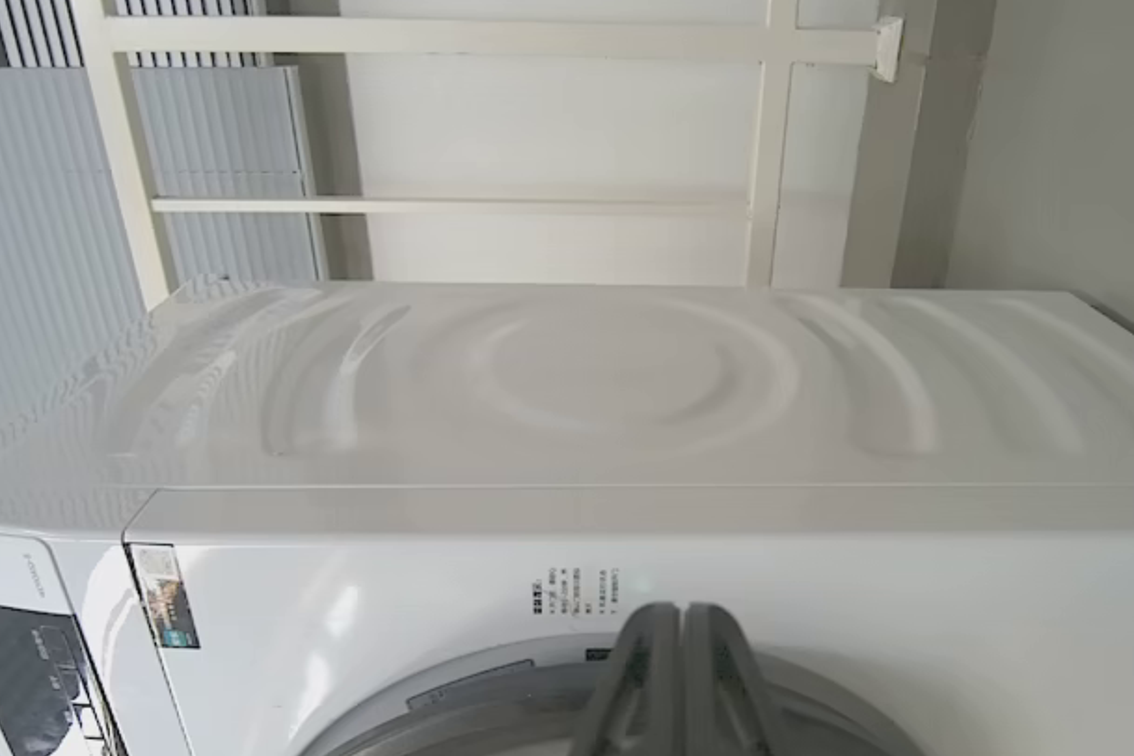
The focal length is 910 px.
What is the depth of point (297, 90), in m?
1.052
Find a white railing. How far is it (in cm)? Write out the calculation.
Pixel: (112, 38)
Edge pixels: (84, 58), (899, 33)
Size in the image = √((899 - 84)² + (58 - 33)²) = 815 px
Actual size ≈ 86.3 cm
Depth = focal length · actual size / size in the image = 910 · 86.3 / 815 = 96.4 cm
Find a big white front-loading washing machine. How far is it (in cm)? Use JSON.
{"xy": [287, 563], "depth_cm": 43.8}
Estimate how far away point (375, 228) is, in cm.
113.9
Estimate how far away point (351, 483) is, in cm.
47.4
